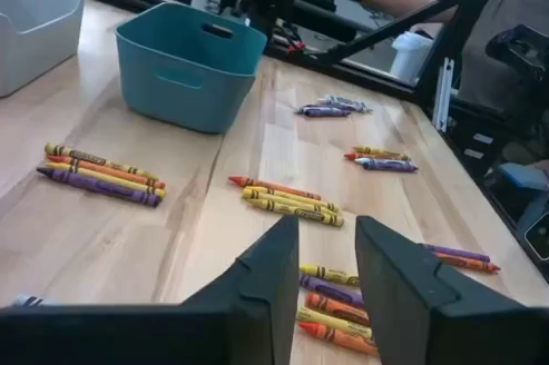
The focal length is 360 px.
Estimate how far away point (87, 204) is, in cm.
26.5
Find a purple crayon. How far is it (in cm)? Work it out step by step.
Pixel: (88, 183)
Edge pixels: (37, 169), (158, 202)
Size in the image = sqrt((158 - 37)**2 + (202 - 169)**2) = 125 px
Actual size ~ 9.4 cm
Distance = focal length * actual size / size in the image = 360 * 9.4 / 125 = 27.1 cm
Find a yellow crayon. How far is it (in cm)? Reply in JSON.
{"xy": [64, 166], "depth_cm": 28.1}
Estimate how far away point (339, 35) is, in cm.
101.7
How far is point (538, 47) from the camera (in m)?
0.69
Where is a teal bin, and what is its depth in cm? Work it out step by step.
Pixel: (197, 87)
Edge pixels: (117, 45), (249, 86)
Size in the image = sqrt((249 - 117)**2 + (86 - 45)**2) = 138 px
Actual size ~ 12.8 cm
Distance = focal length * actual size / size in the image = 360 * 12.8 / 138 = 33.4 cm
